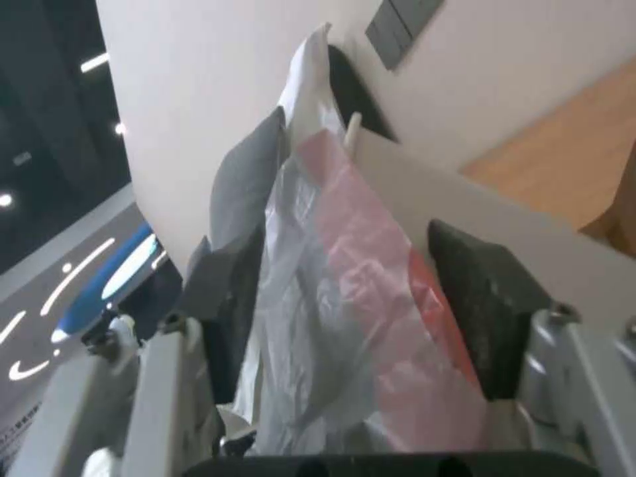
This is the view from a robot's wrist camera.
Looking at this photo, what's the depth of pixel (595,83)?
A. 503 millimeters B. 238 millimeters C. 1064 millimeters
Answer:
A
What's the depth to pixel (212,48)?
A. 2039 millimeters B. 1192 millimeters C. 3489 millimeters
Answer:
B
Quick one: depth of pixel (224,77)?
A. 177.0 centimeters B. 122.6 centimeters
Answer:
B
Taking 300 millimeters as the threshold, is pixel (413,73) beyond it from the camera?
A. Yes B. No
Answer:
A
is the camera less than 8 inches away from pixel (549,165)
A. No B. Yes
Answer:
A
